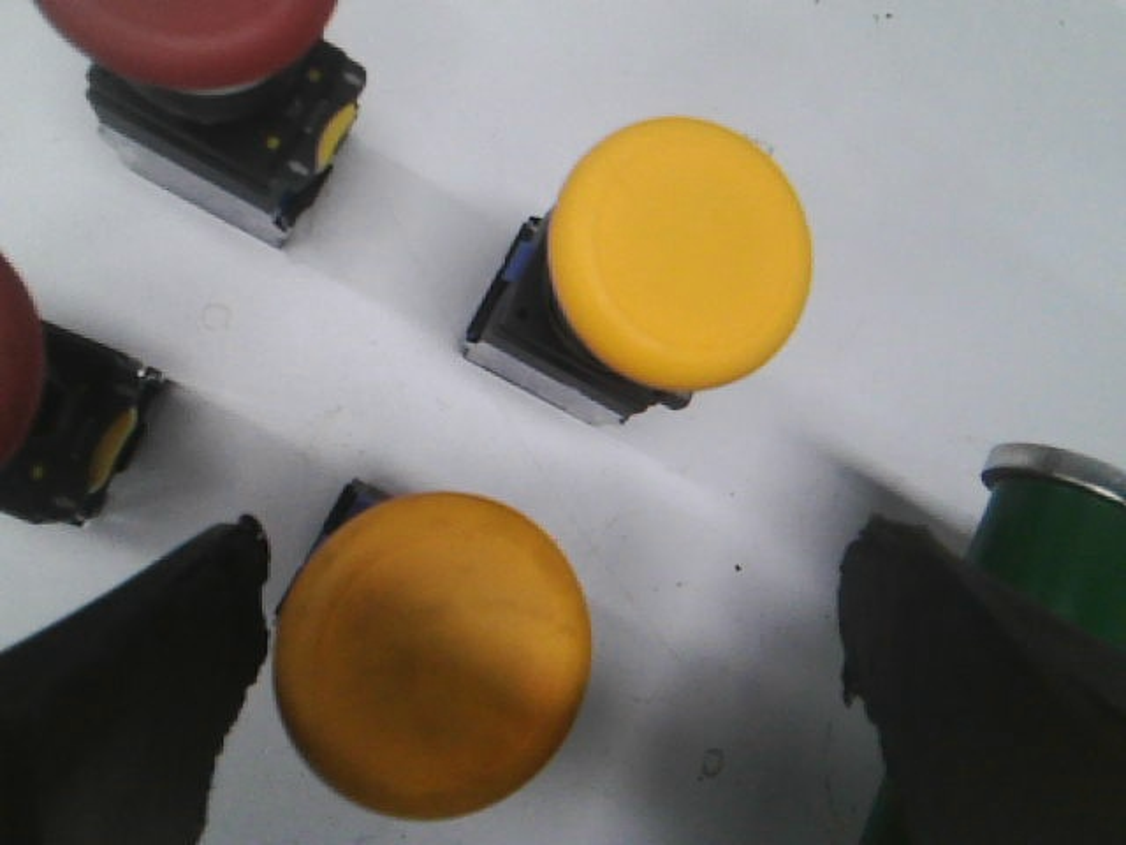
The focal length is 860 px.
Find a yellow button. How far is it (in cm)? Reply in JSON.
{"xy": [431, 653], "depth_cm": 10.4}
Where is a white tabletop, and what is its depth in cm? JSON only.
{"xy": [986, 159], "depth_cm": 22.7}
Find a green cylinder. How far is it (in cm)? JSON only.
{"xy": [1047, 548], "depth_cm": 13.7}
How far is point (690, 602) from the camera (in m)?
0.192
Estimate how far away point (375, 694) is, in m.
0.102
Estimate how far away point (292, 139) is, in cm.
14.4
